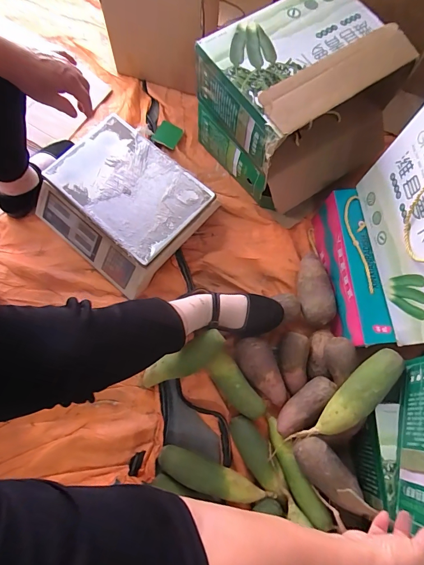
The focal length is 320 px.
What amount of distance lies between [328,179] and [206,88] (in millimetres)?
362

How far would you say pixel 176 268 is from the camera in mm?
787

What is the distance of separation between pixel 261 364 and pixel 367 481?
0.949ft

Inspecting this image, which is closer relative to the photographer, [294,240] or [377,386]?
[377,386]

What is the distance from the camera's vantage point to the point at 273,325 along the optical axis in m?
0.67

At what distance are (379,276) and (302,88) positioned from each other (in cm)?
39.1

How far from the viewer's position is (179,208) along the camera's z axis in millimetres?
719

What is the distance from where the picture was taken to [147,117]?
898 millimetres

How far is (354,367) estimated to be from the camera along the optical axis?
0.61 m

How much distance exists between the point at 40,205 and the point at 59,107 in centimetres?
36.2

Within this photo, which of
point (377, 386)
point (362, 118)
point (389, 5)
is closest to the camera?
point (377, 386)

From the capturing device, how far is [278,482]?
2.029 ft

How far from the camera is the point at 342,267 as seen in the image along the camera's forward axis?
688mm

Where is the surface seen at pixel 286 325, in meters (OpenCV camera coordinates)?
(0.176, 0.102, 0.756)

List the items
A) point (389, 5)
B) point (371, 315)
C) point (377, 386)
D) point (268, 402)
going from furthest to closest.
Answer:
point (389, 5), point (268, 402), point (371, 315), point (377, 386)

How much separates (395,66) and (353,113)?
15.8 centimetres

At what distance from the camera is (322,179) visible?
2.616ft

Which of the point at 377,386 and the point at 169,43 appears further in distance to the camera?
the point at 169,43

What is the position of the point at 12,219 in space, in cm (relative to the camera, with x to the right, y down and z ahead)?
(-51.0, -16.1, 82.2)

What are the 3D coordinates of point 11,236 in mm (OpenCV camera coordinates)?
(-505, -117, 810)

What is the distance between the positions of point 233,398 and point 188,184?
482mm

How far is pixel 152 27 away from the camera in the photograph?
0.79 meters

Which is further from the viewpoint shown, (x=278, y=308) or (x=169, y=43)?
(x=169, y=43)
